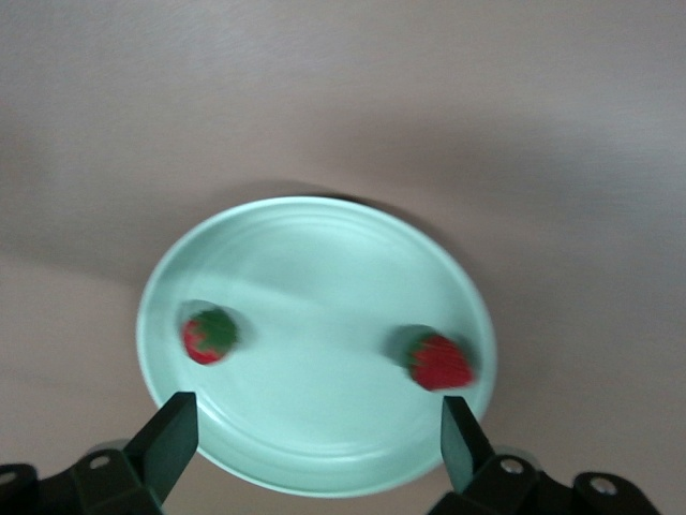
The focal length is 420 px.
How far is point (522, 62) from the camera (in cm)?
19.6
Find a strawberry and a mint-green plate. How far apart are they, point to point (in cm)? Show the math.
Strawberry: at (436, 364), depth: about 22.8 cm
Mint-green plate: at (308, 412), depth: about 27.1 cm
Offset across the image: about 8.6 cm
Depth offset = 27.1 - 22.8 = 4.3 cm
Distance = sqrt(offset across the image^2 + depth offset^2) = sqrt(8.6^2 + 4.3^2) = 9.6 cm
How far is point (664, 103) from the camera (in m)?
0.199
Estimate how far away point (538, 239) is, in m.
0.227
